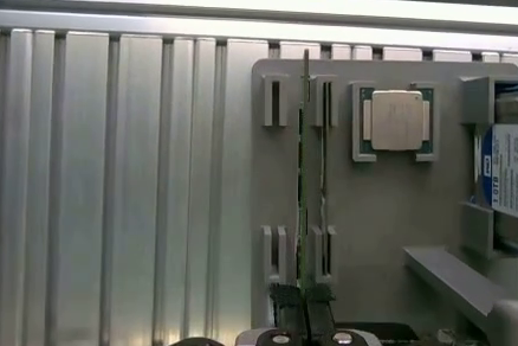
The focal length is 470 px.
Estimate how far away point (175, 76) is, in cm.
34.9
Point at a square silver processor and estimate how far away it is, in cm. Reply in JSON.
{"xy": [395, 109], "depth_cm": 33.8}
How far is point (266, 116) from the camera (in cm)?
32.8
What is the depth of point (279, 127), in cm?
34.6
